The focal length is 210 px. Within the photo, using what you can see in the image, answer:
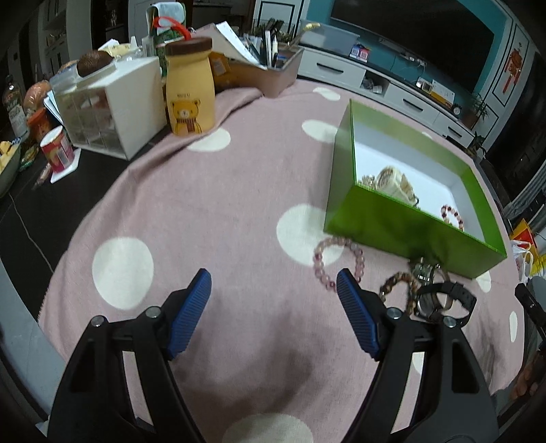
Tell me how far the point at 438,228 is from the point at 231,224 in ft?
0.664

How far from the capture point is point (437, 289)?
147 mm

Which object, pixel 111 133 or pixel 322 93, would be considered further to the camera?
pixel 322 93

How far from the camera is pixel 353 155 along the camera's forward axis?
173 millimetres

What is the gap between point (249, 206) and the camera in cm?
21.4

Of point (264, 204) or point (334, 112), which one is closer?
point (264, 204)

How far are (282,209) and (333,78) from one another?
177.9 cm

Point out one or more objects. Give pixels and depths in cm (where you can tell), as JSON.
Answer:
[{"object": "cream watch", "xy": [392, 181], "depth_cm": 22.3}, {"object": "pen tray", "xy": [270, 75], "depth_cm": 33.6}, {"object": "brown bead bracelet", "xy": [398, 285]}, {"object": "green box", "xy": [392, 218], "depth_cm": 16.6}, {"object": "pink bead bracelet", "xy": [336, 259]}, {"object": "yellow bear bottle", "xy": [189, 89], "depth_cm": 21.3}]

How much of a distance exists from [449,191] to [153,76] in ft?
1.777

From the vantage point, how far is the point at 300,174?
25.3 centimetres

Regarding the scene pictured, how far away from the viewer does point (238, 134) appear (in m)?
0.284

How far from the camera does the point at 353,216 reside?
0.179 metres

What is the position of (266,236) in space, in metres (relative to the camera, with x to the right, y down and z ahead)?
(-0.006, 0.019, 0.197)

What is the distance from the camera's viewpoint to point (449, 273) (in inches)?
7.93

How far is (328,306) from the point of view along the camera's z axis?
6.53 inches

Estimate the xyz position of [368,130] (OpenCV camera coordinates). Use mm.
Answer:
(156, -140, 298)

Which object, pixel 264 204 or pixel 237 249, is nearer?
pixel 237 249

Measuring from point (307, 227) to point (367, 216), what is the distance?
62 millimetres
